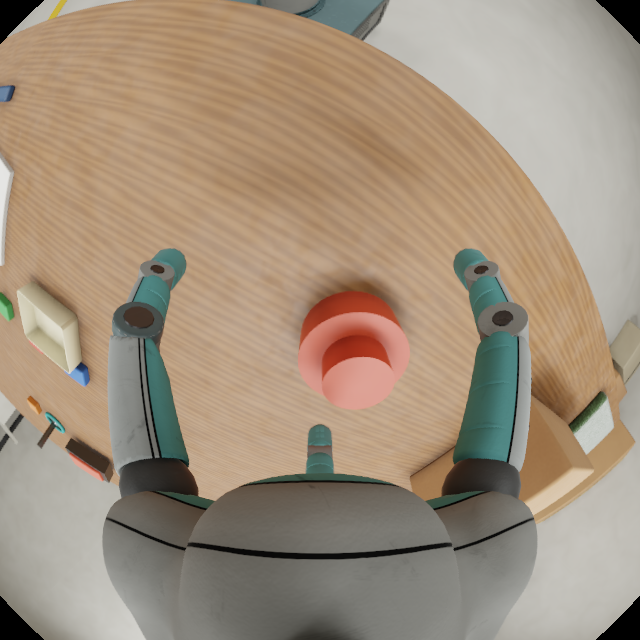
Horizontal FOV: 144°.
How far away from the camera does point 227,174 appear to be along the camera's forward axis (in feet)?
0.70

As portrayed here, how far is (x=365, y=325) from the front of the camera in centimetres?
24.1

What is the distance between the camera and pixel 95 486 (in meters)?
2.32

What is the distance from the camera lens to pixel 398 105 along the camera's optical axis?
6.96 inches

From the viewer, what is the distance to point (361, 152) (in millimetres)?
204

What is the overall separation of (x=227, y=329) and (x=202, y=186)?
0.17 meters

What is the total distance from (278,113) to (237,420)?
0.43m

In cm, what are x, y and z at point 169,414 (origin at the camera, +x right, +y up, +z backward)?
(-4.5, -2.8, -6.3)

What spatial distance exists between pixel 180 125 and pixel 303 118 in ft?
0.42

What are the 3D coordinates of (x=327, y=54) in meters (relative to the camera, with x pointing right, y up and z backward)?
(0.007, 0.256, -0.149)

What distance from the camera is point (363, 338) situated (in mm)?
242

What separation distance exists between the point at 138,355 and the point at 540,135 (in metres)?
1.59

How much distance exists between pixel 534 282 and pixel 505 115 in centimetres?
110.3

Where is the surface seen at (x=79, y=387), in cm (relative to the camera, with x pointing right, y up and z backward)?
(-55.6, -15.6, -38.6)

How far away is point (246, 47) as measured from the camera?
0.14 metres

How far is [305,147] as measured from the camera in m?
0.20

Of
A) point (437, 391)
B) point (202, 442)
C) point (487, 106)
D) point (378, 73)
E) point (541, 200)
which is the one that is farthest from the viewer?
point (487, 106)

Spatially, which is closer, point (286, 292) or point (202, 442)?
point (286, 292)

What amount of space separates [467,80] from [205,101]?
1.18 metres

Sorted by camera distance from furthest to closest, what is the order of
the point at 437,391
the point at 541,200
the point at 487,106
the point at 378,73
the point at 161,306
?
the point at 487,106
the point at 437,391
the point at 541,200
the point at 378,73
the point at 161,306

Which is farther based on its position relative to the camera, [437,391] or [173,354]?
[437,391]

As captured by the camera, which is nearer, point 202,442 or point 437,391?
point 437,391

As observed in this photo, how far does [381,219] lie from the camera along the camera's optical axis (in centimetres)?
23.8
